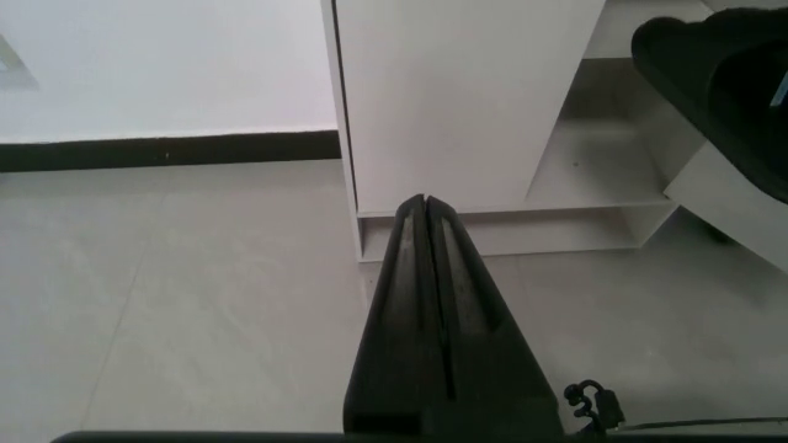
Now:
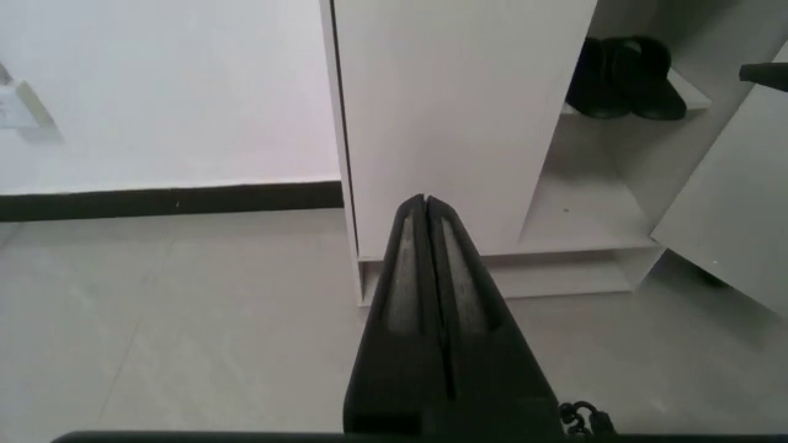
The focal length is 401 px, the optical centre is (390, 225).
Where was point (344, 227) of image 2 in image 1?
[342, 180]
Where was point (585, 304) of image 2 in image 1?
[589, 261]
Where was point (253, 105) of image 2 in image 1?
[240, 46]
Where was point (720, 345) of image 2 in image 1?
[722, 302]
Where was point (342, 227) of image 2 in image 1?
[341, 180]
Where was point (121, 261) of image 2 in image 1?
[111, 215]
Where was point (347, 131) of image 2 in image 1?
[344, 79]
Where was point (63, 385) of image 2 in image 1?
[63, 341]
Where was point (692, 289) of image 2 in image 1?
[699, 246]
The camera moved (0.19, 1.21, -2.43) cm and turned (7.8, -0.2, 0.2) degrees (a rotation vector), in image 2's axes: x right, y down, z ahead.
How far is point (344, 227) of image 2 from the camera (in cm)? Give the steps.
Same point in image 1: (342, 180)
Lens distortion: small
With the camera's turn undone = (342, 180) rotated by (-7.8, 0.2, -0.2) degrees = (344, 235)
Disparity in y = 235 − 227 = 8 px, too small to triangulate
Estimated depth ≈ 69.1 cm
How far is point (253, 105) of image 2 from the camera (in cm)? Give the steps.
Same point in image 1: (240, 46)
Lens distortion: small
With the camera's turn undone = (240, 46) rotated by (-7.8, 0.2, -0.2) degrees = (248, 109)
Disparity in x = 248 − 253 = -5 px, too small to triangulate
Estimated depth ≈ 58.5 cm
